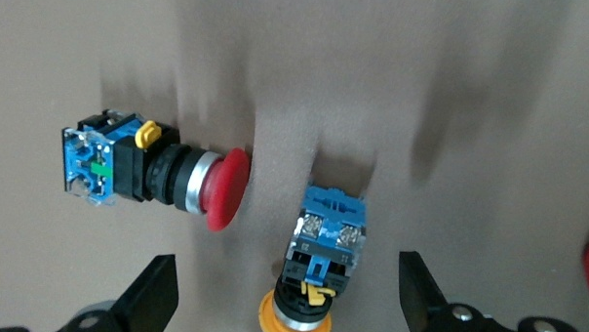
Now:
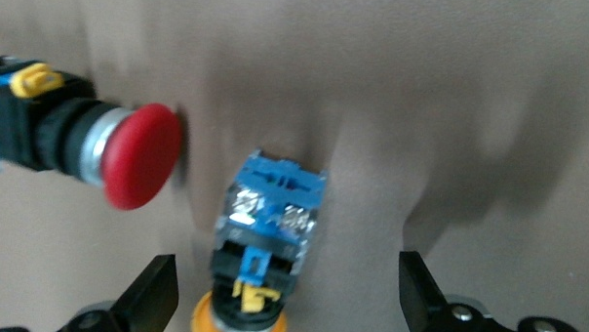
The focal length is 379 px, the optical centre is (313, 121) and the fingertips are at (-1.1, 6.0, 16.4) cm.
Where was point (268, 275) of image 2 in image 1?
[327, 277]
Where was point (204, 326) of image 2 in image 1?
[269, 319]
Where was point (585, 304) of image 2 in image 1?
[565, 297]
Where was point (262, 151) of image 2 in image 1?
[314, 181]
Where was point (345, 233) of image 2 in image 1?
[377, 243]
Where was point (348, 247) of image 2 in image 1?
[379, 254]
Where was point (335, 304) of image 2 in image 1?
[367, 300]
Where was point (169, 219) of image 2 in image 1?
[239, 233]
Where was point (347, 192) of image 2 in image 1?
[379, 210]
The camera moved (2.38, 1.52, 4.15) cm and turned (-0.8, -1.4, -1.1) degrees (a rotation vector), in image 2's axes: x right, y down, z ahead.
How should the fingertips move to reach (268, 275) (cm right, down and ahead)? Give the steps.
In image 1: (327, 277)
Lens distortion: small
With the camera's turn undone = (327, 277) rotated by (0.8, 1.4, 1.1) degrees = (333, 271)
Parallax in x = 333 − 268 = 65 px
Pixels from centre = 333 − 313 = 20 px
Depth = (focal length × move right − pixels from centre × move ahead) / parallax = (379 × 2.38 − 20 × 4.15) / 65 = (902.02 − 83) / 65 = 819.02 / 65 = 12.6 cm
Right of the camera = (x − centre x) × depth / focal length = (268 − 313) × 12.6 / 379 = -1.5 cm
Down from the camera = (y − centre y) × depth / focal length = (275 − 121) × 12.6 / 379 = 5.1 cm
Offset = (right, down, depth) − fingertips = (-1.5, 5.1, 12.6) − (-1.1, 6.0, 16.4) = (-0.4, -0.9, -3.8) cm
Would closing now pinch that exact spot? maybe
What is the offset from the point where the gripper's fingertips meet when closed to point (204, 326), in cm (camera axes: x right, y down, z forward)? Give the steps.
In image 1: (269, 319)
Lens distortion: small
With the camera's turn undone = (269, 319) rotated by (0.8, 1.4, 1.1) degrees = (275, 311)
Parallax in x = 275 − 204 = 71 px
Pixels from centre = 275 − 313 = -38 px
Depth = (focal length × move right − pixels from centre × move ahead) / parallax = (379 × 2.38 − (-38) × 4.15) / 71 = (902.02 − (-157.7)) / 71 = 1059.72 / 71 = 14.9 cm
Right of the camera = (x − centre x) × depth / focal length = (204 − 313) × 14.9 / 379 = -4.3 cm
Down from the camera = (y − centre y) × depth / focal length = (326 − 121) × 14.9 / 379 = 8.1 cm
Offset = (right, down, depth) − fingertips = (-4.3, 8.1, 14.9) − (-1.1, 6.0, 16.4) = (-3.2, 2.1, -1.5) cm
Would closing now pinch that exact spot? no
